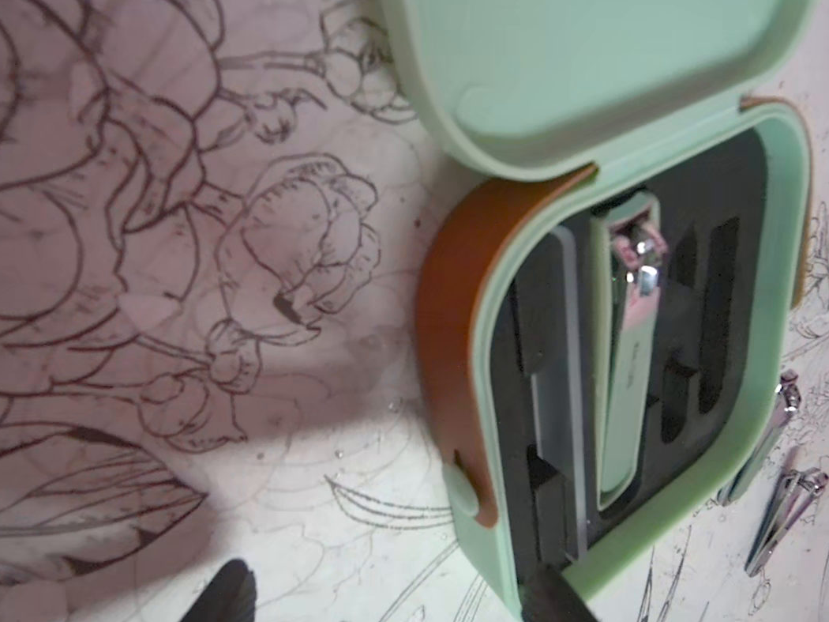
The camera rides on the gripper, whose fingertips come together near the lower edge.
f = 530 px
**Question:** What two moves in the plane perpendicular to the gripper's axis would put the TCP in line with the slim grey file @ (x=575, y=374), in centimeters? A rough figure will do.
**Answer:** Go 4cm right and 2cm up.

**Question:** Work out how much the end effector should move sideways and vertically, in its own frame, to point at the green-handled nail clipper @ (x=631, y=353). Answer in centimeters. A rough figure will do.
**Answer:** Go 5cm right and 2cm up.

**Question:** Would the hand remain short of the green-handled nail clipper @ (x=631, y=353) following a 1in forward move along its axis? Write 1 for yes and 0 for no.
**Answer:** 1

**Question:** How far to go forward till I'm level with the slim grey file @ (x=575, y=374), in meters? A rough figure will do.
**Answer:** 0.03m forward.

